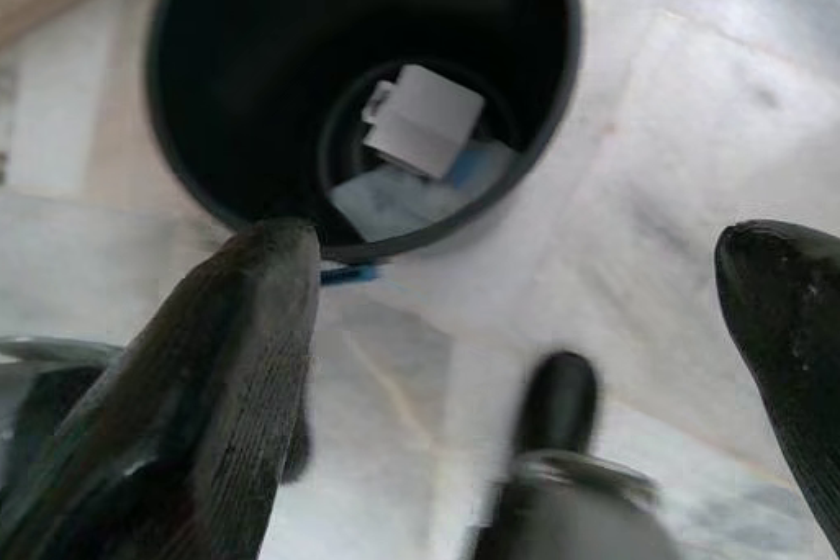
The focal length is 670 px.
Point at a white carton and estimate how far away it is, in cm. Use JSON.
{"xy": [424, 123], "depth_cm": 66.8}
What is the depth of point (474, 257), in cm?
66.1
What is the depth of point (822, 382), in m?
0.074
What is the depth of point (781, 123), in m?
0.645
